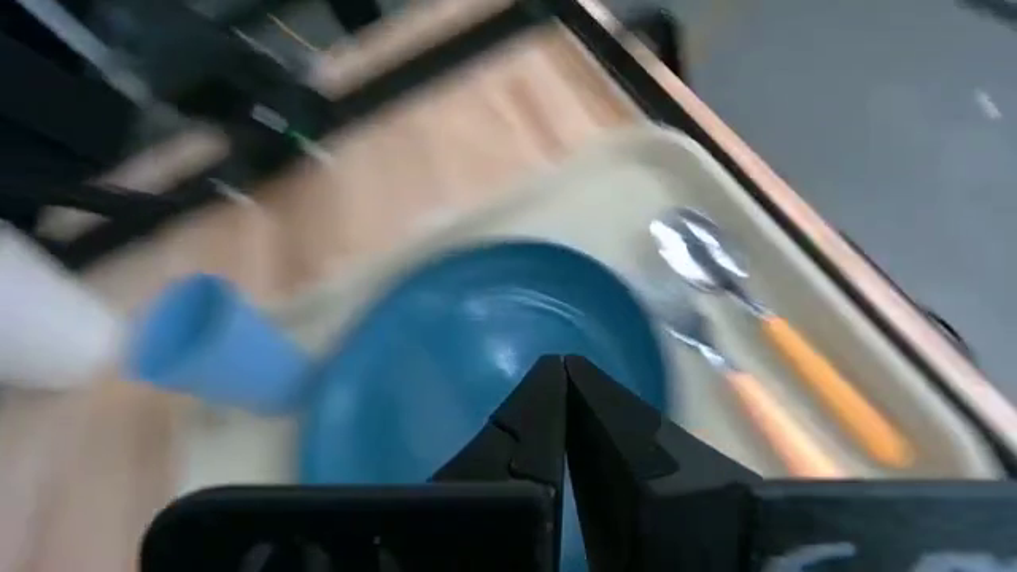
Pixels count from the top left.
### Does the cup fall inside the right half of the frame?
no

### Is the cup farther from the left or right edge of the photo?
right

